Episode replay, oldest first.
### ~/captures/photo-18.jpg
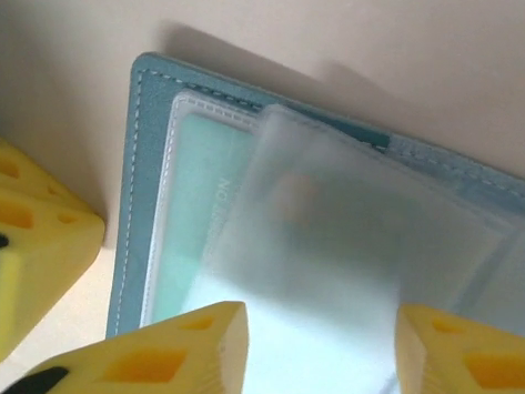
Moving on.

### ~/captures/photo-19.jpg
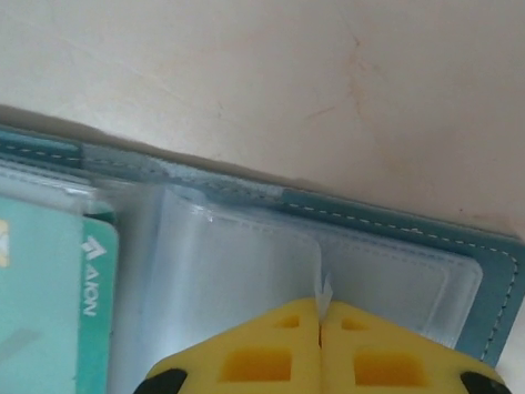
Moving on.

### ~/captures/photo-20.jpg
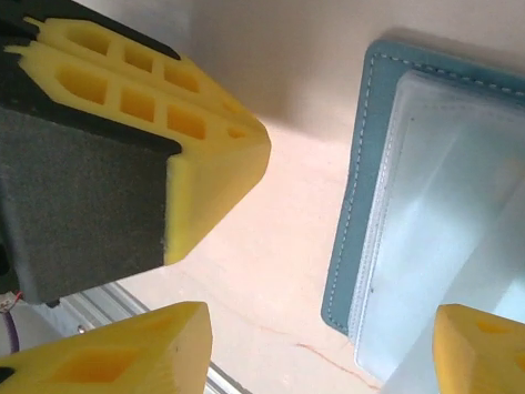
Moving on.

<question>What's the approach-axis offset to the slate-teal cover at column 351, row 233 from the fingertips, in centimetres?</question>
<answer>roughly 4.7 cm</answer>
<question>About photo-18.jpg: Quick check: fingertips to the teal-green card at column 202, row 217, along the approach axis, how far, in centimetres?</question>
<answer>roughly 2.4 cm</answer>
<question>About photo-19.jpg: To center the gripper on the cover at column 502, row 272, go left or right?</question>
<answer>right</answer>
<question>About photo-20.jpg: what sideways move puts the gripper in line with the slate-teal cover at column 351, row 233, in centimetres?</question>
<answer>right: 0.9 cm</answer>
